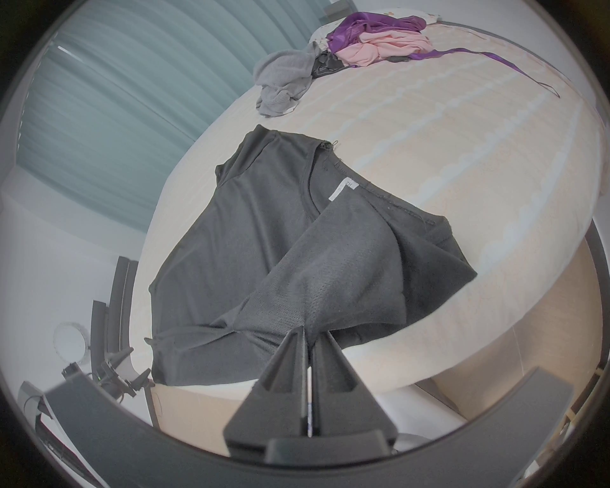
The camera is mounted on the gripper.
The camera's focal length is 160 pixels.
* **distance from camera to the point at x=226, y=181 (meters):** 0.302
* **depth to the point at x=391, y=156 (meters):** 0.153
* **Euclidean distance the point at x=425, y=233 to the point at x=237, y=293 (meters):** 0.206
